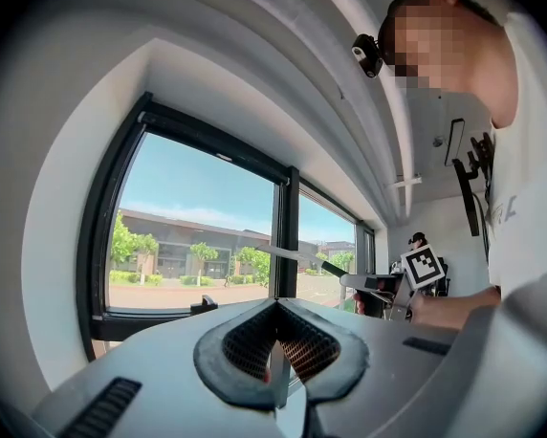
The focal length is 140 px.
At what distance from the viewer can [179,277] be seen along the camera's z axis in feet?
1.776

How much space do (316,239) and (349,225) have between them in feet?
3.063

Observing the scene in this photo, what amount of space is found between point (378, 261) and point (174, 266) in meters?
3.186

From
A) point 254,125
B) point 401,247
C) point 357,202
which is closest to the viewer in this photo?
point 254,125

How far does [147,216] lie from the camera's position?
0.492m

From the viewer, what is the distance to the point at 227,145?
0.659 meters

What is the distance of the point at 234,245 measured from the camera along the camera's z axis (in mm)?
744

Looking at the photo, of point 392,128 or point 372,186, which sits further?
point 372,186

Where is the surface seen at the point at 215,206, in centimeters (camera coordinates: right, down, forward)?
(-29.3, -6.7, 70.7)

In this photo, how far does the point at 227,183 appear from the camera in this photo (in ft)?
2.504

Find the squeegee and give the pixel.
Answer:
(298, 258)

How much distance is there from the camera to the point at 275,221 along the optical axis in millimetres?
888

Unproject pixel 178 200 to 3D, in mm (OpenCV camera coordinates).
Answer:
(-432, -89, 591)

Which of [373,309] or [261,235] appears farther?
[261,235]

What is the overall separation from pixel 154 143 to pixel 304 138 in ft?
2.421

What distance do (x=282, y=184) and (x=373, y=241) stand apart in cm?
260.4

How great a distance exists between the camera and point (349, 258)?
1781 millimetres

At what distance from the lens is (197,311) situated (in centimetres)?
48.8
